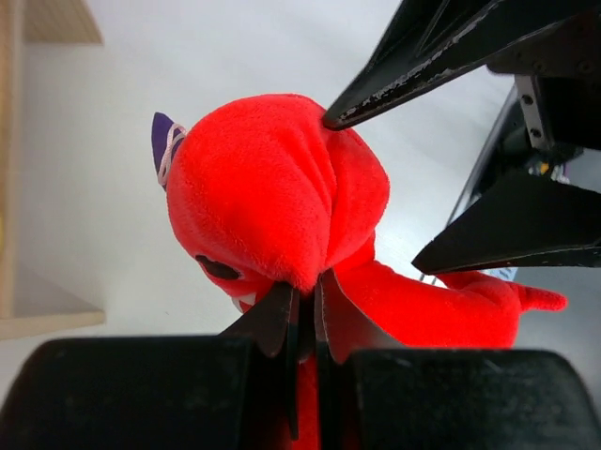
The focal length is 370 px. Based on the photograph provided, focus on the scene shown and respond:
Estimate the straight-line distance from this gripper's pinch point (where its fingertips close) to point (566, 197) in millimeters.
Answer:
131

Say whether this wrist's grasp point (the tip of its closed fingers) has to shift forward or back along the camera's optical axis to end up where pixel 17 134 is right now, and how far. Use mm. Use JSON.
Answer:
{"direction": "forward", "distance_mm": 127}

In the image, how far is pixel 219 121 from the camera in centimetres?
13.5

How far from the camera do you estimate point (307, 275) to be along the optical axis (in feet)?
0.385

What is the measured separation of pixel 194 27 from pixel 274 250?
549 mm

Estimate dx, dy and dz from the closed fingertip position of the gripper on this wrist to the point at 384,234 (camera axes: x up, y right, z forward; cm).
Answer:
(0.6, 11.5, 38.8)

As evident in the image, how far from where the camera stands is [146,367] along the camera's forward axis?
0.106 ft

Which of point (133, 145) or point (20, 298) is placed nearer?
point (20, 298)

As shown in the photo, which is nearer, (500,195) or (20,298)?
(500,195)

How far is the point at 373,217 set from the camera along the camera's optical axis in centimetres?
14.5

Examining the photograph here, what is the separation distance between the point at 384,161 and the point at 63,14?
470mm

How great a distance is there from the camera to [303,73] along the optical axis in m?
0.566

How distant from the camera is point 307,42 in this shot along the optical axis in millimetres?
579

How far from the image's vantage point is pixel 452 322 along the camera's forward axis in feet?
0.501

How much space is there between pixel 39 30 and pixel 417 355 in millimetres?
630

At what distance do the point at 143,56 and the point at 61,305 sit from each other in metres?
0.354

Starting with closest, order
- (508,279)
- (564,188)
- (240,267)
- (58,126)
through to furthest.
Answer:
(240,267), (564,188), (58,126), (508,279)

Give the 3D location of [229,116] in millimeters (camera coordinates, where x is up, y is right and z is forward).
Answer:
(41, -28, 137)

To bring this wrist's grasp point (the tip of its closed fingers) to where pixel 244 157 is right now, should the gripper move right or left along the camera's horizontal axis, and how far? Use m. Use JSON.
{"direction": "left", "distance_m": 0.022}

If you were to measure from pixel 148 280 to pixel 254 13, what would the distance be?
0.434m

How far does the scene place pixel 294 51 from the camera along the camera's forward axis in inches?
22.47

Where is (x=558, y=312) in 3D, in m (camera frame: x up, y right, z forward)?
(-0.136, 0.393, 0.564)

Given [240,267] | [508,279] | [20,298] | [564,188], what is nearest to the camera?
[240,267]

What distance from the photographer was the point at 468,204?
57.4 cm

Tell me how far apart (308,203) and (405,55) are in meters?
0.065

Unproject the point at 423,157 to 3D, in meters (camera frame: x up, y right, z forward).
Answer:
(0.108, 0.185, 0.577)
